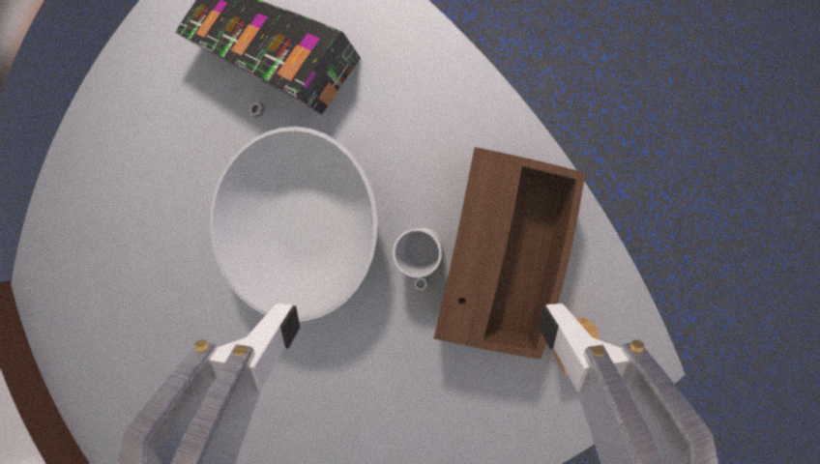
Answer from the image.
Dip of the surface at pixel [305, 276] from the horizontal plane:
35 degrees
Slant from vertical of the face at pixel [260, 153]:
27 degrees
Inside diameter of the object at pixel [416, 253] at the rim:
3.0 centimeters
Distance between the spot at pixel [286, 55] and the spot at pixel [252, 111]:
7.8 centimeters
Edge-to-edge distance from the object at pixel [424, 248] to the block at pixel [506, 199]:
0.7 centimeters
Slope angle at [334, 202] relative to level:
4 degrees
